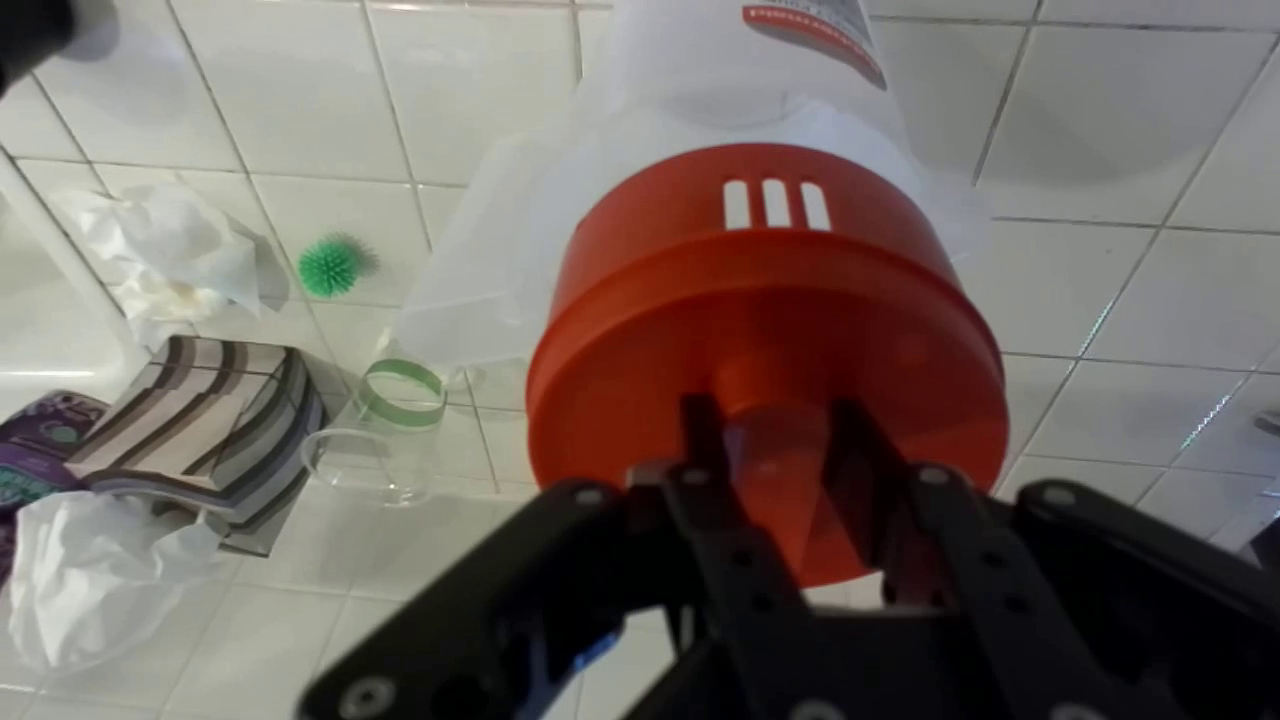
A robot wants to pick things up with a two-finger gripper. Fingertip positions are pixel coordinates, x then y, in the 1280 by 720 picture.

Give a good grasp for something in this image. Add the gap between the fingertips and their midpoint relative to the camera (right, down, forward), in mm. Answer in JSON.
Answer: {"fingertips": [[295, 234], [372, 280]], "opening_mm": 57, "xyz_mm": [-214, -72, 510]}

